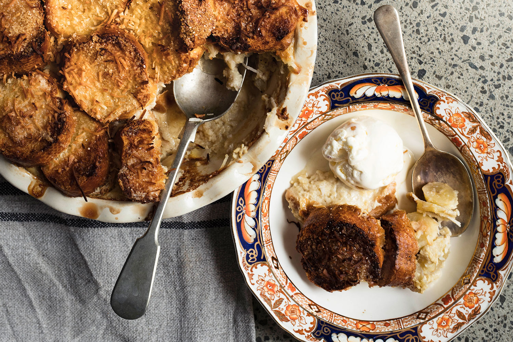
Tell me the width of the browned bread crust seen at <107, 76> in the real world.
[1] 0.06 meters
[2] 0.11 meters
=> [1] 0.06 meters
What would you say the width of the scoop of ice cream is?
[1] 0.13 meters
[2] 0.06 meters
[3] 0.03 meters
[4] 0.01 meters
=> [2] 0.06 meters
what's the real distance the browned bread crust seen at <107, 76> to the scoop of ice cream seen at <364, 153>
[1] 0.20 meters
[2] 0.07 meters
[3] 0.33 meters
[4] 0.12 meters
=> [1] 0.20 meters
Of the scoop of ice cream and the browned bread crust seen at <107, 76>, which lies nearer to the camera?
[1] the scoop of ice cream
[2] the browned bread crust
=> [2] the browned bread crust
